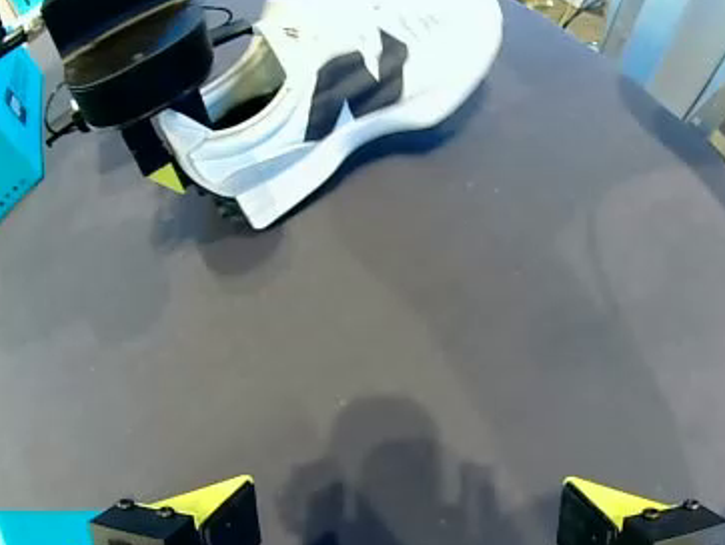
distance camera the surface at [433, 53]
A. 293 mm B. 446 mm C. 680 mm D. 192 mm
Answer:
A. 293 mm
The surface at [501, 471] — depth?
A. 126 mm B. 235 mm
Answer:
B. 235 mm
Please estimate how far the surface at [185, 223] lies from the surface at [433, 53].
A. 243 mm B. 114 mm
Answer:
A. 243 mm
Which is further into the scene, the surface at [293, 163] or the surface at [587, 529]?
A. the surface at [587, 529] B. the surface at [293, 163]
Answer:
B. the surface at [293, 163]
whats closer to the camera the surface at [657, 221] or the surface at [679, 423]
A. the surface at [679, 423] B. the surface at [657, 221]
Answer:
A. the surface at [679, 423]
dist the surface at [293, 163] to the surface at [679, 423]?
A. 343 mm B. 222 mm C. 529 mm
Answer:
A. 343 mm
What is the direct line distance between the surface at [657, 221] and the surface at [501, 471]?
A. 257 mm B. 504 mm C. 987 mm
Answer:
A. 257 mm
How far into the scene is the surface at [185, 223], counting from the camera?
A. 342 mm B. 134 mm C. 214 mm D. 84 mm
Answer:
A. 342 mm
